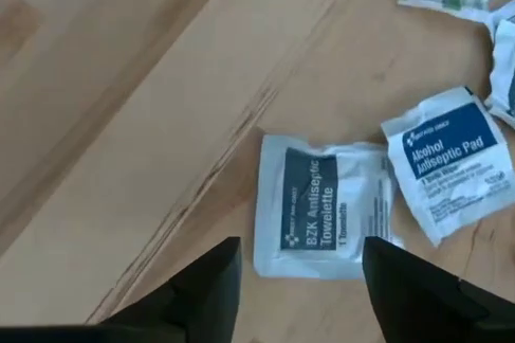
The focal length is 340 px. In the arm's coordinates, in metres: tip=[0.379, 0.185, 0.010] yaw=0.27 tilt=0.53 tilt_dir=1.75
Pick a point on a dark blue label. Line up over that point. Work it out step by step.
Dark blue label: pixel (453, 137)
Going straight down, the gripper lands at: (302, 248)
Offset right in the picture ≈ 0.059 m
Offset up in the picture ≈ 0.042 m
Picture right, in the arm's axes = (cos(yaw), sin(yaw)) = (cos(0.27), sin(0.27)) = (0.964, 0.267)
Picture up, in the arm's axes = (-sin(yaw), cos(yaw)) = (-0.267, 0.964)
Move = offset right * picture right + offset up * picture up = 0.059 * (0.964, 0.267) + 0.042 * (-0.267, 0.964) = (0.046, 0.056) m
Goal = tip + move = (0.379, 0.185) + (0.046, 0.056) = (0.425, 0.241) m
Length of the move = sqrt(0.046^2 + 0.056^2) = 0.072 m
Lined up already (within 0.02 m)? 0.072 >= 0.02, so no
